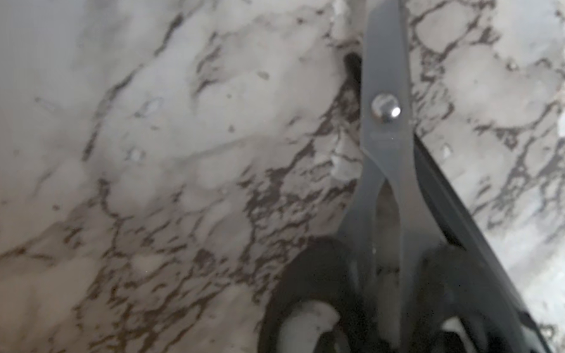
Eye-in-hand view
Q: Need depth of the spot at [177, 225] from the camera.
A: 10.3 centimetres
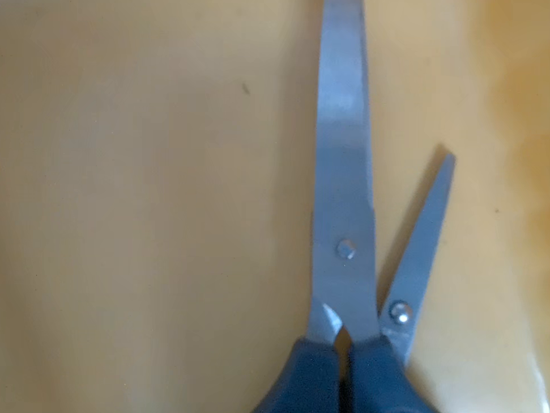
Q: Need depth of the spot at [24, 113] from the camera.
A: 9.8 centimetres
